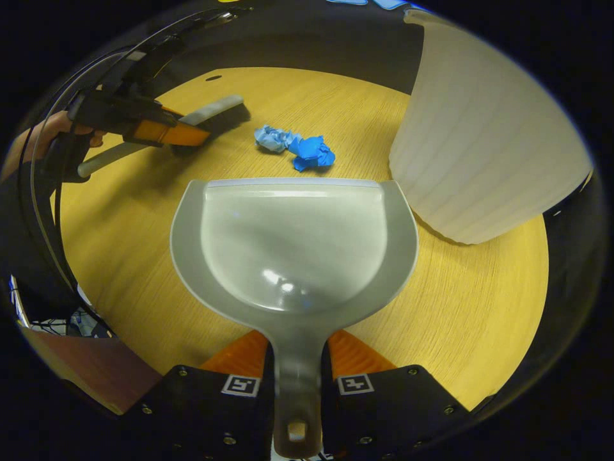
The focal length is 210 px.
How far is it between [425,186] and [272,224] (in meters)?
0.15

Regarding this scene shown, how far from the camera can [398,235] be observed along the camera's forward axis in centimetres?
16.1

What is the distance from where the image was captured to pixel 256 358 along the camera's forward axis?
0.09 m

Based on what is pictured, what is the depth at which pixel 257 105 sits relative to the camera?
11.57 inches

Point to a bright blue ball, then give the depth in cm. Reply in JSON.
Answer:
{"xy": [313, 153], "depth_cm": 20.3}

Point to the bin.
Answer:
(480, 134)

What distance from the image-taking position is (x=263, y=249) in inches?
6.45

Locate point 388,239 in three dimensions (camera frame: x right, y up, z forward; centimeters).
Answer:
(7.1, -0.9, 16.8)

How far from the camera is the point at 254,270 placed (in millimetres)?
157

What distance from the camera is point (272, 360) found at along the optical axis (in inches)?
3.49

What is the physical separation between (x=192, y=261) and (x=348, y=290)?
125 mm

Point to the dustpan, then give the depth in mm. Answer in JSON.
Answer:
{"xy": [295, 243], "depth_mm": 167}

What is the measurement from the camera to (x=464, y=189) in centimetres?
13.5

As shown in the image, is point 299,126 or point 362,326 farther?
point 299,126

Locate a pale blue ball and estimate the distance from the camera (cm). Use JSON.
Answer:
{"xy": [272, 137], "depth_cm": 22.1}

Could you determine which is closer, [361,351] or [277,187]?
[361,351]

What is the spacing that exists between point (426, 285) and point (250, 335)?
17.3 cm

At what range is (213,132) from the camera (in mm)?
260

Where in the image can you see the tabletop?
(473, 307)

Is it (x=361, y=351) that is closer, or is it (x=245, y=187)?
(x=361, y=351)

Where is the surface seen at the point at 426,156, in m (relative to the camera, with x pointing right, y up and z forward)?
(0.111, 0.078, 0.154)

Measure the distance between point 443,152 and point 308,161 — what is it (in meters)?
0.14

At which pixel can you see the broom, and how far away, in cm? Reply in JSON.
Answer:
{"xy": [205, 112], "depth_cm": 21.1}
